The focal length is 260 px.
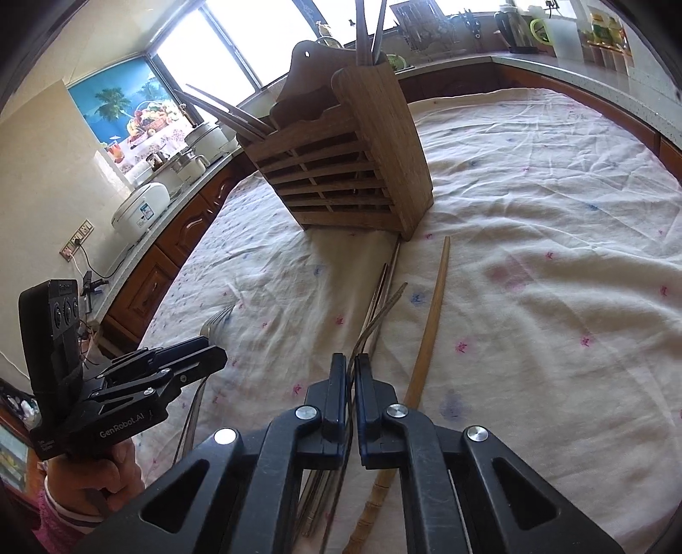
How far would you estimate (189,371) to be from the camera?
5.87 inches

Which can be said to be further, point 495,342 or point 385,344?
point 385,344

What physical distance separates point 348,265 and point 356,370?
0.391ft

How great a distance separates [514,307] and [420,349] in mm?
61

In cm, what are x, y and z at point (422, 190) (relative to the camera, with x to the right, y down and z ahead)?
(6.4, -8.6, 20.4)

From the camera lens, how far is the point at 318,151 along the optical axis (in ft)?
0.581

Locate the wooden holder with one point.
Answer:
(341, 170)

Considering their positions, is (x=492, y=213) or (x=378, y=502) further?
(x=492, y=213)

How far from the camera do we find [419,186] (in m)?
0.199

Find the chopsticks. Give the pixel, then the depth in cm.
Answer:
(244, 116), 20.2 cm

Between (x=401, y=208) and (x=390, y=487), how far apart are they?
0.596 ft

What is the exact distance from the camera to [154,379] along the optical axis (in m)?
0.122

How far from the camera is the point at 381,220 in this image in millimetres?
206

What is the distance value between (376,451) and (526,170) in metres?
0.264

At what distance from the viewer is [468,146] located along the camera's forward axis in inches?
10.19

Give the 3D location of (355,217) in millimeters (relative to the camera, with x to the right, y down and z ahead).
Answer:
(8, -65, 223)

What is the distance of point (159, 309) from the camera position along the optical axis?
1.242 ft

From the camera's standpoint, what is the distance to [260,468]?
0.168ft

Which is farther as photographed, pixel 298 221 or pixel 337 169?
pixel 298 221
